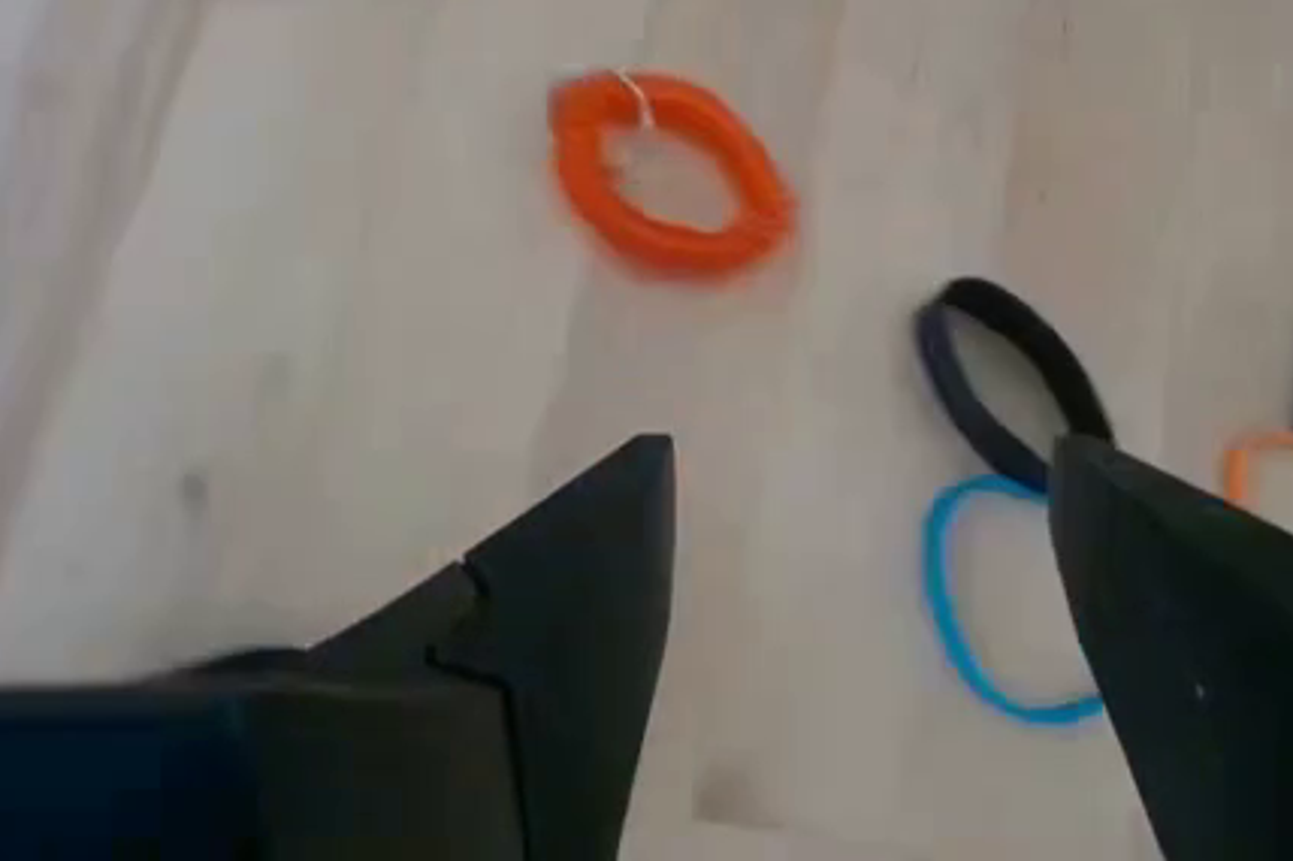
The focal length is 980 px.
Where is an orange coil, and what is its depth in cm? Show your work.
Position in the image: (611, 101)
Edges: (587, 75), (740, 267)
Span in the image = sqrt((740 - 587)**2 + (267 - 75)**2) = 246 px
Physical span ~ 5.5 cm
Depth = focal length * physical span / span in the image = 980 * 5.5 / 246 = 21.9 cm
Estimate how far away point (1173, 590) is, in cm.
8.2
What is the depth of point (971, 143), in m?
0.243
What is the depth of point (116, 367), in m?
0.197
